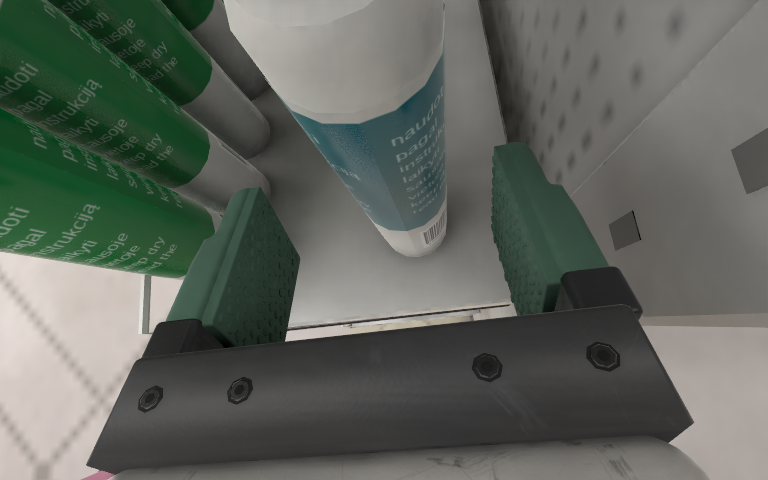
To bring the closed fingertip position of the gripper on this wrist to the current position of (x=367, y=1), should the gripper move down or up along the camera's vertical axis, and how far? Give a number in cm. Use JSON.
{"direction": "up", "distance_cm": 3.2}

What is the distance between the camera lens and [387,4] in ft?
0.221

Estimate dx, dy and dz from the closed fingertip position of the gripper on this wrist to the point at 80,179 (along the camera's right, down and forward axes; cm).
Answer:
(-11.3, -1.2, 0.7)

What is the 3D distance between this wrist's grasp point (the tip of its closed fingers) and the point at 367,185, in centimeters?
1.1

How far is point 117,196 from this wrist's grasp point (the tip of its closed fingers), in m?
0.113

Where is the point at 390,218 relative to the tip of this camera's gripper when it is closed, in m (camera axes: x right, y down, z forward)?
(0.003, 0.001, 0.046)

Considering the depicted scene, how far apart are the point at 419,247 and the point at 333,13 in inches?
7.43

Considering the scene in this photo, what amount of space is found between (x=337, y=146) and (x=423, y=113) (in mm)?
26

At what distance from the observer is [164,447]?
62 mm

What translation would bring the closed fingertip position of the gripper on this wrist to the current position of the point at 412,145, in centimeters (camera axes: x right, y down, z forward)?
(0.9, -1.8, -1.9)

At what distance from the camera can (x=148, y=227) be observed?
0.170 metres

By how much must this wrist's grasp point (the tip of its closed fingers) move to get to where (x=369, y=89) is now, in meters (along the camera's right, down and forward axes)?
(-0.003, -0.022, -0.050)

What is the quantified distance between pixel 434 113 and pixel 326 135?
33 mm

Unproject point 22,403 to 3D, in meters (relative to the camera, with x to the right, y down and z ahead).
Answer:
(-1.280, 0.579, 1.313)

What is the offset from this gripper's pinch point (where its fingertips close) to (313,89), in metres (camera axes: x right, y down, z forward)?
(-0.015, -0.022, -0.051)

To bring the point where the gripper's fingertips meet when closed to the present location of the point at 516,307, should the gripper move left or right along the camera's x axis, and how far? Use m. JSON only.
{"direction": "right", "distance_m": 0.039}

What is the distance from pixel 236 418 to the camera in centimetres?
6.3

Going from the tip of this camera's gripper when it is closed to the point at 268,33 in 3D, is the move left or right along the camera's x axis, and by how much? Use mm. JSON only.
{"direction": "left", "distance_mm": 22}

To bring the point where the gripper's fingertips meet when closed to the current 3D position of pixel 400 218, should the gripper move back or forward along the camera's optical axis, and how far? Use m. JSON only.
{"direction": "forward", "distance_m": 0.044}

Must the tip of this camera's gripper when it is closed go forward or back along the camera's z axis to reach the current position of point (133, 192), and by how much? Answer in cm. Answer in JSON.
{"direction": "forward", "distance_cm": 3.2}
